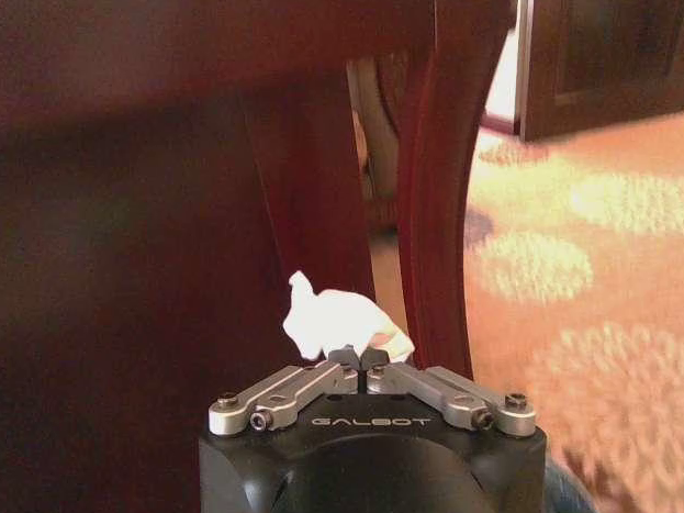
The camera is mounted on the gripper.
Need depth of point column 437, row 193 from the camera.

44.1 cm

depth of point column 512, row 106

198.4 cm

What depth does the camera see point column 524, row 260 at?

119.9 cm

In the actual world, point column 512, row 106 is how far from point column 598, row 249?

104.8 cm

